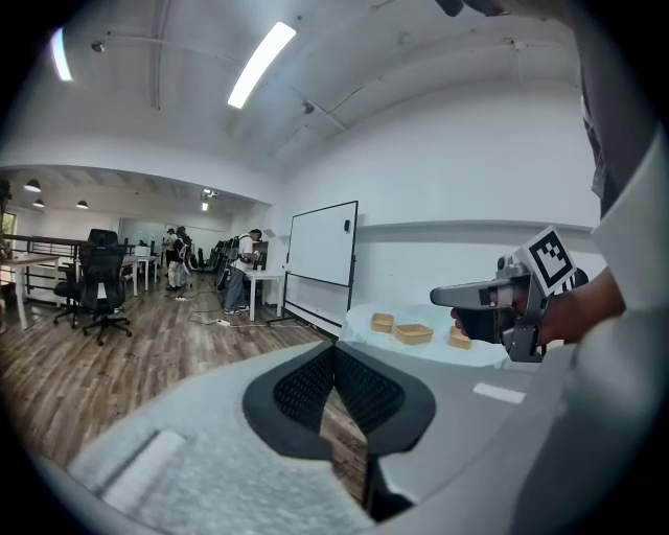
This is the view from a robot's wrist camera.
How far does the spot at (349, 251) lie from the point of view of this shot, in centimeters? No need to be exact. 161 centimeters
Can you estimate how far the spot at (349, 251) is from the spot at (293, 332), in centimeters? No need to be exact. 149 centimeters
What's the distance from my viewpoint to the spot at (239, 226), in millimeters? 4597 millimeters
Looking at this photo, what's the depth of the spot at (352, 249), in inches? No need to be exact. 63 inches
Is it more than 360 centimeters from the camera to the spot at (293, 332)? No
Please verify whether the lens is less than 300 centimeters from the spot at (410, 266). Yes
